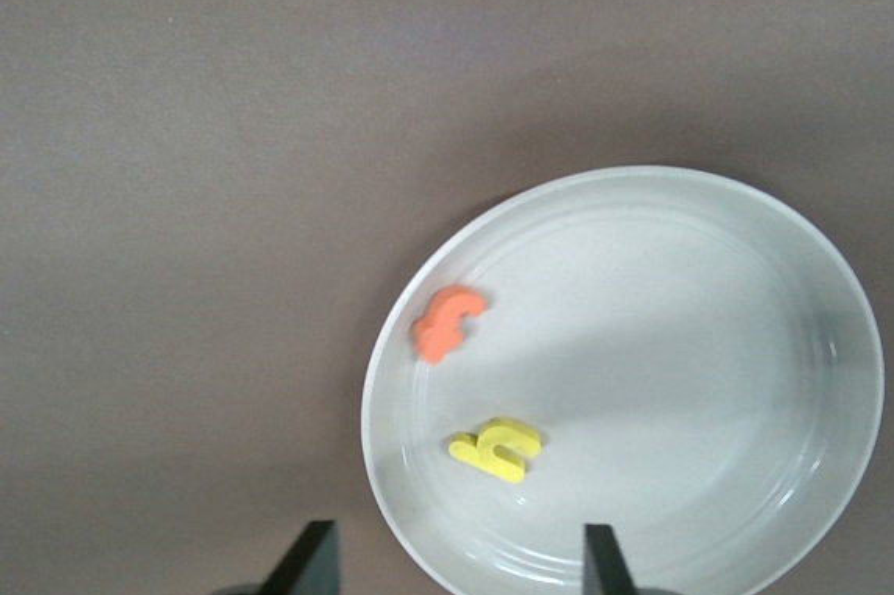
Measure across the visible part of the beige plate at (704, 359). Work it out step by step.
Real size ≈ 19.7 cm
Edge pixels: (362, 439), (882, 356)
Apparent size = √((882 - 362)² + (439 - 356)²) = 527 px
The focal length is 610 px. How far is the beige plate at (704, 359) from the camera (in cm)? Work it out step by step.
Distance = focal length × real size / apparent size = 610 × 19.7 / 527 = 22.8 cm
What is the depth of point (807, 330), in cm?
23.2
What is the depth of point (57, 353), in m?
0.24
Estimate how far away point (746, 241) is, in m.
0.22
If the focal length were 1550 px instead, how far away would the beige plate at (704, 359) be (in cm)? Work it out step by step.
Distance = focal length × real size / apparent size = 1550 × 19.7 / 527 = 57.9 cm
